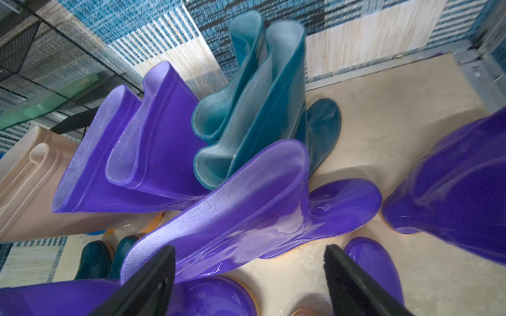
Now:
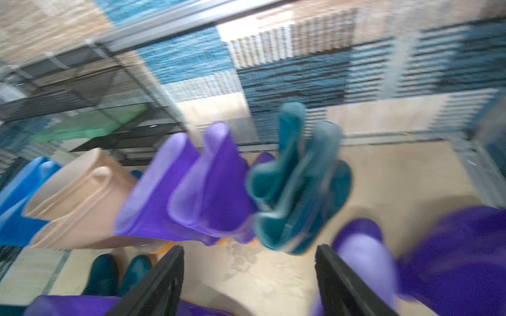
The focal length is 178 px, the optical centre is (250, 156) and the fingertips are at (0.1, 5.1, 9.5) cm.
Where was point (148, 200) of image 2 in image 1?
[86, 168]
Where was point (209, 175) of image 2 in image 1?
[153, 125]
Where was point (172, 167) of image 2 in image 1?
[112, 126]
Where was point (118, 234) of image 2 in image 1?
[58, 212]
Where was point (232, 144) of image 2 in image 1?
[183, 86]
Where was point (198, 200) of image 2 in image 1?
[137, 155]
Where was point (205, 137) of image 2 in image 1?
[145, 82]
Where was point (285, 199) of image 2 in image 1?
[233, 124]
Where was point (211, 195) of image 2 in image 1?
[160, 150]
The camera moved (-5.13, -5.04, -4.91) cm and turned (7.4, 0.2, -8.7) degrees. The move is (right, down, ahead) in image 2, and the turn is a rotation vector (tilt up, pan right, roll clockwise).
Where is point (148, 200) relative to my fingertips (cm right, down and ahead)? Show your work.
Same point in image 1: (86, 168)
Lens distortion: small
Without the rotation = (86, 168) rotated by (-7.4, -0.2, 8.7) degrees = (82, 166)
Disparity in x = 82 - 148 = -66 px
Pixels from centre = 82 - 250 = -168 px
Depth = (focal length * move right - pixels from centre * move ahead) / disparity = (178 * (-5.13) - (-168) * (-4.91)) / (-66) = (-913.14 - 824.88) / (-66) = -1738.02 / (-66) = 26.3 cm
Right of the camera ~ -15.0 cm
Down from the camera ~ 6.1 cm
Offset = (right, down, depth) - fingertips = (-15.0, 6.1, 26.3) - (0.1, 5.1, 9.5) = (-15.1, 1.0, 16.8) cm
Would the fingertips close on that exact spot? no
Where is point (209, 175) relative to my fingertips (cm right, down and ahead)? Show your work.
Same point in image 1: (153, 125)
Lens distortion: small
Without the rotation = (153, 125) rotated by (-7.4, -0.2, 8.7) degrees = (158, 134)
Disparity in x = 158 - 209 = -51 px
Pixels from centre = 158 - 250 = -92 px
Depth = (focal length * move right - pixels from centre * move ahead) / disparity = (178 * (-5.13) - (-92) * (-4.91)) / (-51) = (-913.14 - 451.72) / (-51) = -1364.86 / (-51) = 26.8 cm
Right of the camera ~ -6.1 cm
Down from the camera ~ 2.7 cm
Offset = (right, down, depth) - fingertips = (-6.1, 2.7, 26.8) - (0.1, 5.1, 9.5) = (-6.2, -2.4, 17.3) cm
Would the fingertips close on that exact spot? no
